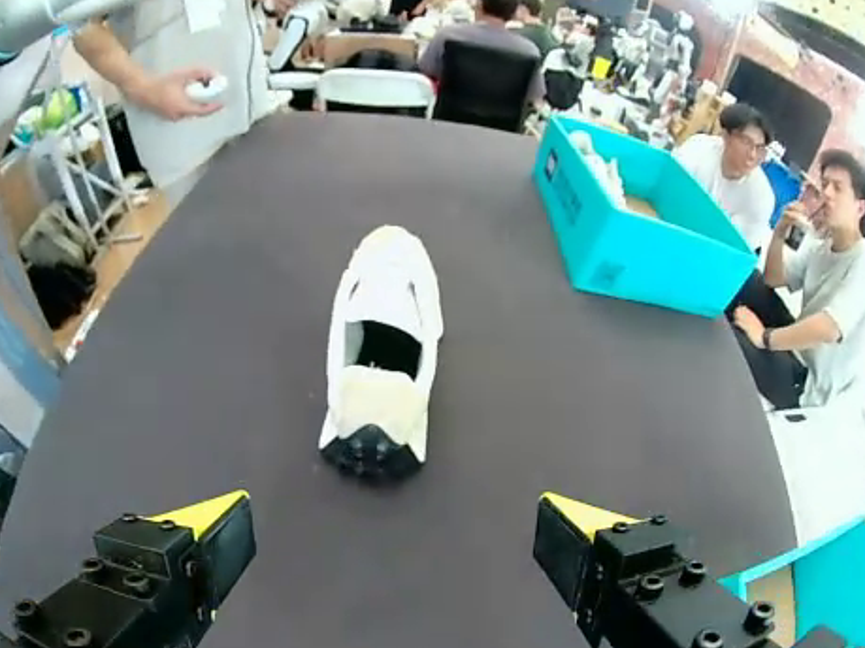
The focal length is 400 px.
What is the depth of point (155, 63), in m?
0.539
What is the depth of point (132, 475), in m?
0.310
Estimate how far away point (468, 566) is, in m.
0.294
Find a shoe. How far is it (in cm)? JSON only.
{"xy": [383, 428], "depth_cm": 28.0}
